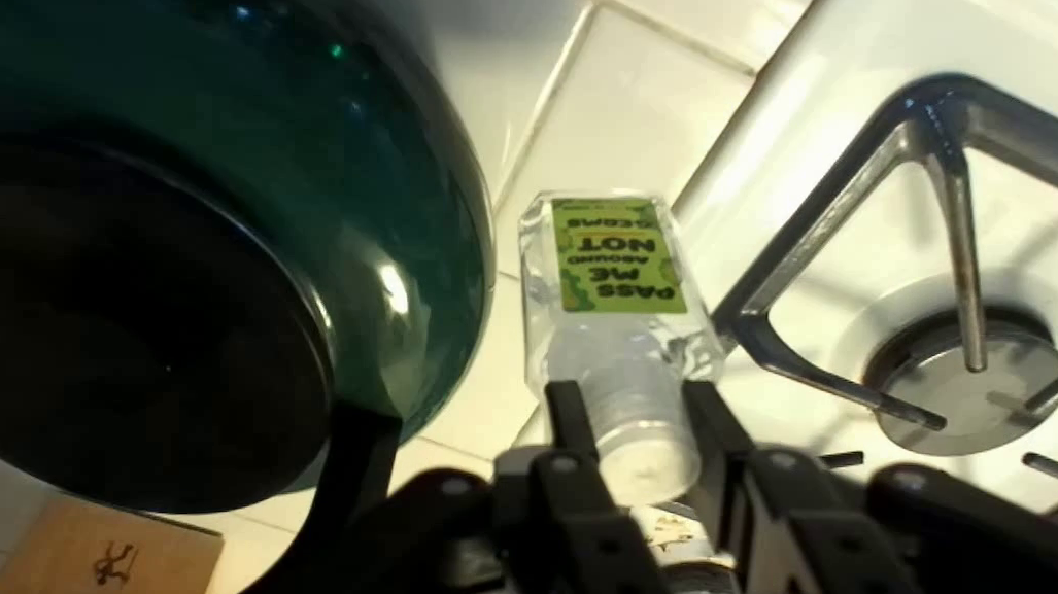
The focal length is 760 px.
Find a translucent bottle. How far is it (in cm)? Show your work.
Pixel: (618, 330)
Edge pixels: (526, 352), (716, 342)
Apparent size = √((716 - 526)² + (352 - 342)²) = 190 px
Actual size ≈ 4.5 cm
Distance from the camera = focal length × actual size / apparent size = 760 × 4.5 / 190 = 18.0 cm
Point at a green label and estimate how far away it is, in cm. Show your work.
Pixel: (613, 253)
Edge pixels: (557, 257), (669, 255)
Apparent size = √((669 - 557)² + (257 - 255)²) = 112 px
Actual size ≈ 2.9 cm
Distance from the camera = focal length × actual size / apparent size = 760 × 2.9 / 112 = 19.7 cm
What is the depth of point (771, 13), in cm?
24.3
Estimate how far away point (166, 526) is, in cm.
43.5
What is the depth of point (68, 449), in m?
0.25
